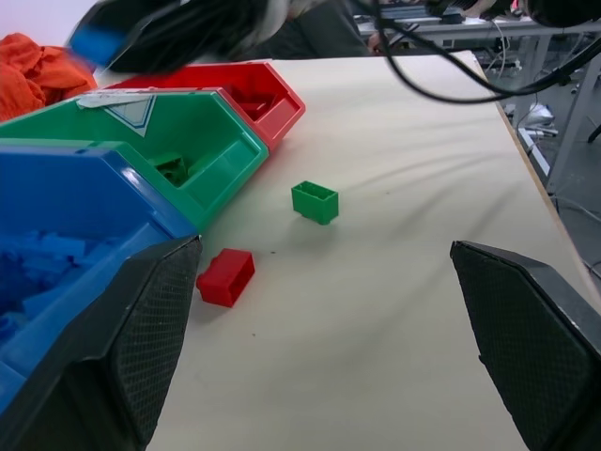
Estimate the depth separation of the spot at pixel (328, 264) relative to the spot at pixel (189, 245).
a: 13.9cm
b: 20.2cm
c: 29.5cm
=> a
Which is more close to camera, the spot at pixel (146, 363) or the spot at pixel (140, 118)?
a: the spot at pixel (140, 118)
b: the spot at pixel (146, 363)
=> b
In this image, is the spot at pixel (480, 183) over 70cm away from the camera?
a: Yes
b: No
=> b
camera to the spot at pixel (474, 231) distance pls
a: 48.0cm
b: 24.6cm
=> b
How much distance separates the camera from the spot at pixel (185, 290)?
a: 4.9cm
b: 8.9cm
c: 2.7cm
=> b
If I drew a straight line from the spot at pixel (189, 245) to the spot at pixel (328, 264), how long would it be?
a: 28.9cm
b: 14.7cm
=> b
